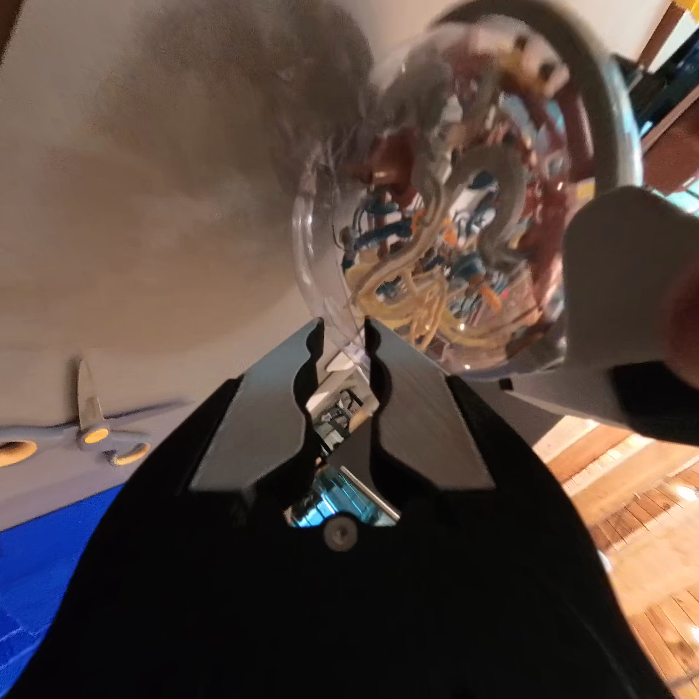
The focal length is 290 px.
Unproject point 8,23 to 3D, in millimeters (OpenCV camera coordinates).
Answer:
(-112, -107, 96)

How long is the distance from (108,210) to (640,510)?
5.00 metres

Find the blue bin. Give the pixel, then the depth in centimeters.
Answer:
(38, 548), 28.9 centimeters

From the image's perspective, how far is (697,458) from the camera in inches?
127.98

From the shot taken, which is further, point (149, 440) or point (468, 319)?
point (149, 440)

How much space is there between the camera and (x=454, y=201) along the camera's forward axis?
0.453 ft

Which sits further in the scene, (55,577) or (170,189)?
(55,577)

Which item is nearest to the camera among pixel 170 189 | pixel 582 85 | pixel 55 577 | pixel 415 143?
pixel 582 85

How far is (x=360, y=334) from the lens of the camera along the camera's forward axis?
172 millimetres

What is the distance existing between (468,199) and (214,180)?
0.482 feet

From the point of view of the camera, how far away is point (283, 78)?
0.16 m

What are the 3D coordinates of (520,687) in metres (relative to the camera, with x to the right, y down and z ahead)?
(0.022, 0.043, 0.037)

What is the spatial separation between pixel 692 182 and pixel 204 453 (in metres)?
2.71

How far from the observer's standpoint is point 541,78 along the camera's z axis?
0.383ft

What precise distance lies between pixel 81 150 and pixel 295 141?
4.61 inches

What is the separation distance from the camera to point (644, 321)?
0.225ft

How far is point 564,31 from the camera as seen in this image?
0.363 feet

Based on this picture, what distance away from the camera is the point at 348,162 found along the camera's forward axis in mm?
161

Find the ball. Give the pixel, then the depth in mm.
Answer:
(446, 212), 140 mm
